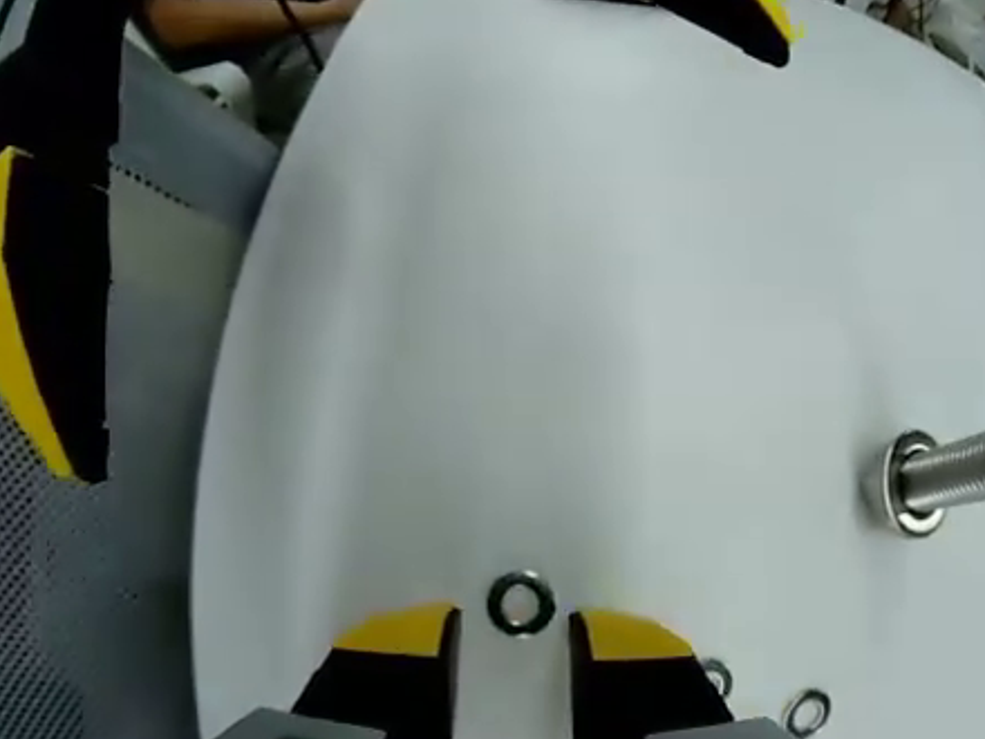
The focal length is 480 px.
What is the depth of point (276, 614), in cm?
13.2
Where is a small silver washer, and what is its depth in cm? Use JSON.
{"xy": [522, 605], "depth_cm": 12.6}
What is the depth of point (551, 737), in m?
0.11
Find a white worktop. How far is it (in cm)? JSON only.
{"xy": [500, 263], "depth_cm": 15.6}
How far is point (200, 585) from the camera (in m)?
0.14
